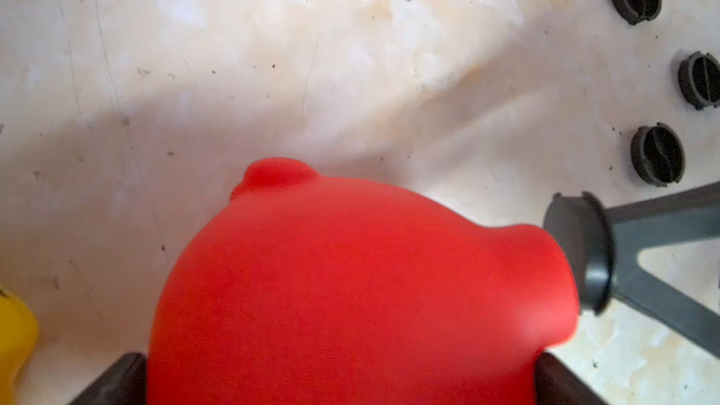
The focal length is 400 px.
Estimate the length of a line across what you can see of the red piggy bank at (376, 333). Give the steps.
True span ≈ 9.0 cm
Opposite edges: (152, 333), (571, 333)
Apparent span = 571 - 152 = 419 px
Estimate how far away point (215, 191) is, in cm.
16.4
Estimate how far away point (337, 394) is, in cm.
7.0
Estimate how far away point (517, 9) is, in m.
0.227
